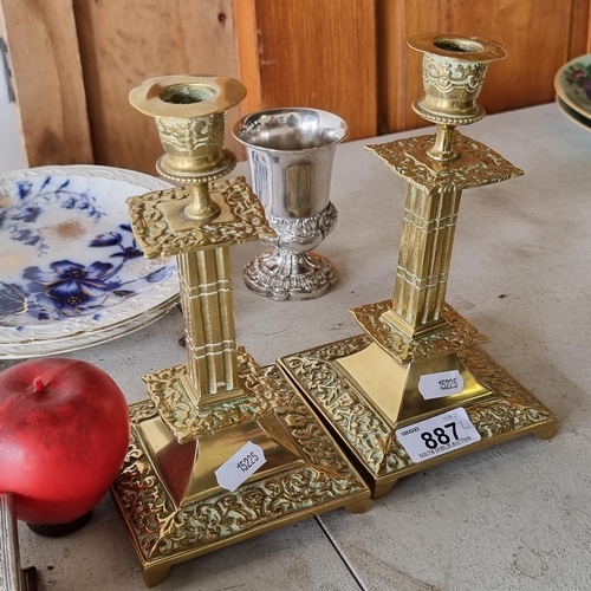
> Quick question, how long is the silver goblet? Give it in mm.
Around 113 mm.
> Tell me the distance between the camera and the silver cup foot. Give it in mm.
Around 770 mm.
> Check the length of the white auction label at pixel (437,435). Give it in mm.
Around 37 mm.
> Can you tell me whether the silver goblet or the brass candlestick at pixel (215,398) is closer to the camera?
The brass candlestick.
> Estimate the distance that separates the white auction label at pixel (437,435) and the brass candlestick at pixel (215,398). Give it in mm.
Around 121 mm.
